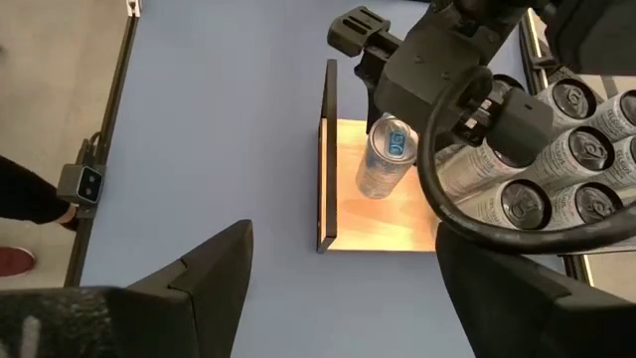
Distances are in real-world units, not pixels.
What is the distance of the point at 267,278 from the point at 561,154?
1.296ft

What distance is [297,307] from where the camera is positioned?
44.9 centimetres

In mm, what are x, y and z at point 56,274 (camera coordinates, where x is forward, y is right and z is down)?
(1188, -988, 353)

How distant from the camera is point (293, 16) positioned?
23.29 inches

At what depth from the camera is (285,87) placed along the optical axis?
0.546 metres

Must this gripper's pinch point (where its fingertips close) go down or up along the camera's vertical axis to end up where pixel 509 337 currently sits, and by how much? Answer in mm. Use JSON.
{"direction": "down", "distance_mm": 18}

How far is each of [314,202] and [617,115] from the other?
394 mm

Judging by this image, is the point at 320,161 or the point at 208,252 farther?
the point at 320,161

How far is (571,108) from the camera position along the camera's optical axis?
36.5cm

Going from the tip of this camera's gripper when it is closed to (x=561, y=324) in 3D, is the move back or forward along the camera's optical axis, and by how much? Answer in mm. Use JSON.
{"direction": "back", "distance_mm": 49}

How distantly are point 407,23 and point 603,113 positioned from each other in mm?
367

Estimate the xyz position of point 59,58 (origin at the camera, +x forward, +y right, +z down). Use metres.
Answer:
(1.450, -1.191, -0.559)

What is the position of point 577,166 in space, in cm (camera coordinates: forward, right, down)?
(34.4, 28.0, -1.5)

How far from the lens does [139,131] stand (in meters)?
0.492

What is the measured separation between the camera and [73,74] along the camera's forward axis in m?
1.434

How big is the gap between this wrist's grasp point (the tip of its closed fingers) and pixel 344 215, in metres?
0.342

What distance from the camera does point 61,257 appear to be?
120.8 centimetres

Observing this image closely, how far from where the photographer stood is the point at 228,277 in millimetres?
79

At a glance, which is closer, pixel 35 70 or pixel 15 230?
pixel 15 230

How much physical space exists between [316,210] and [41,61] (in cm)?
167.6

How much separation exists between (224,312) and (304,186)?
0.424 m

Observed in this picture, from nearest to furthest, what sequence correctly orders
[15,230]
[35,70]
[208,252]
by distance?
1. [208,252]
2. [15,230]
3. [35,70]

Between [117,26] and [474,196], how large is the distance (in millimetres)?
1794

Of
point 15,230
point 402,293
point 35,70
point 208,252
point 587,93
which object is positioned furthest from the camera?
point 35,70

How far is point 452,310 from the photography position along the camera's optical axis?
1.556 ft

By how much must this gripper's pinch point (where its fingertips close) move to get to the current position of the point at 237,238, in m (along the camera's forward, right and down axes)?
(-0.023, -0.033, -0.003)

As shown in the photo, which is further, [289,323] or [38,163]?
[38,163]
